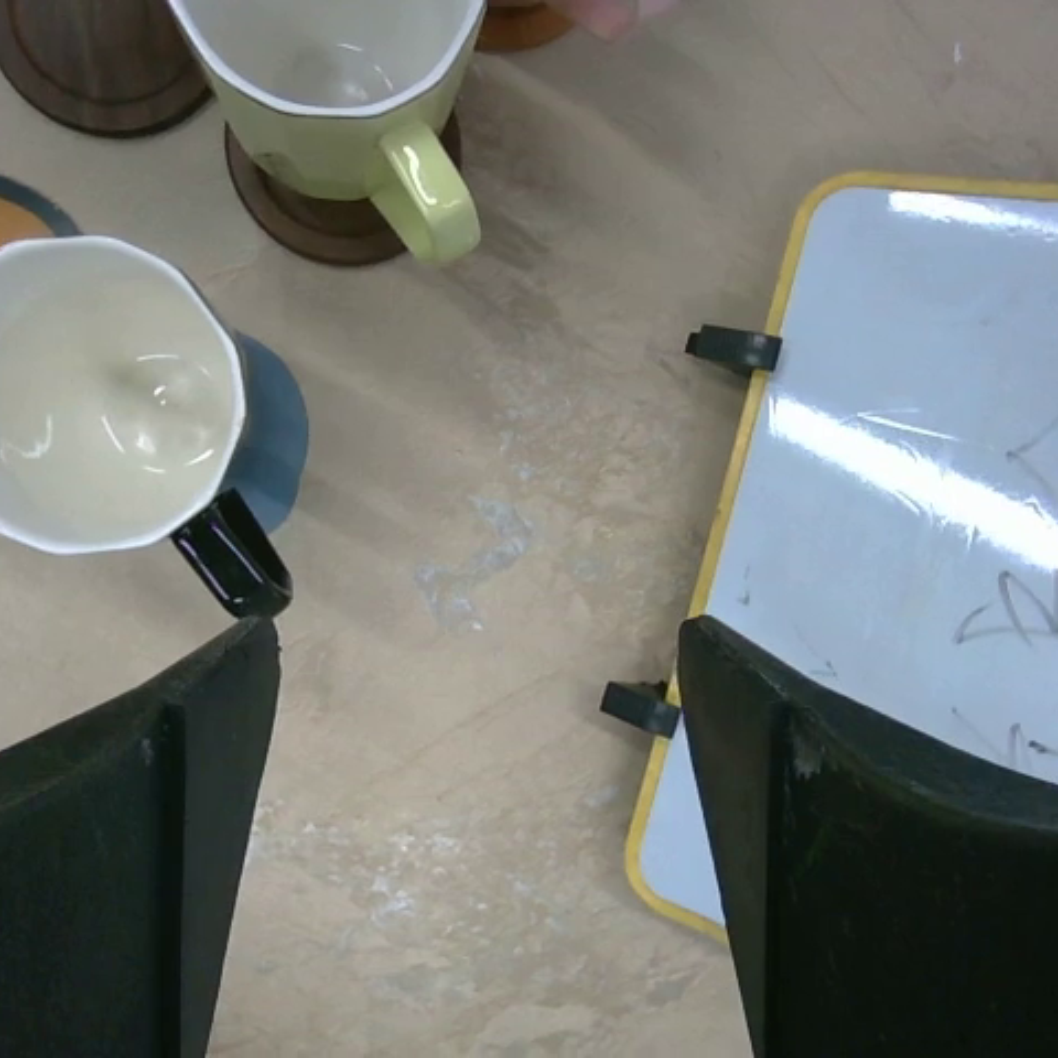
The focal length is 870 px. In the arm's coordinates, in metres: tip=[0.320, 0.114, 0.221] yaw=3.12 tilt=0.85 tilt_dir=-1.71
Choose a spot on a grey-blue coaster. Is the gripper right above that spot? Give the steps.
Grey-blue coaster: at (265, 430)
Going straight down, the gripper lands at: (418, 553)
Gap right in the picture ≈ -0.060 m
Gap up in the picture ≈ 0.050 m
Picture right, in the arm's axes = (cos(yaw), sin(yaw)) = (cos(3.12), sin(3.12)) = (-1.000, 0.022)
Picture up, in the arm's axes = (-sin(yaw), cos(yaw)) = (-0.022, -1.000)
Move = gap right × picture right + gap up × picture up = -0.060 × (-1.000, 0.022) + 0.050 × (-0.022, -1.000) = (0.059, -0.051) m
Target = tip + move = (0.320, 0.114) + (0.059, -0.051) = (0.379, 0.063) m
Distance to move = √(0.059² + (-0.051)²) = 0.078 m
Lined up (within 0.02 m)? 0.078 ≥ 0.02, so no
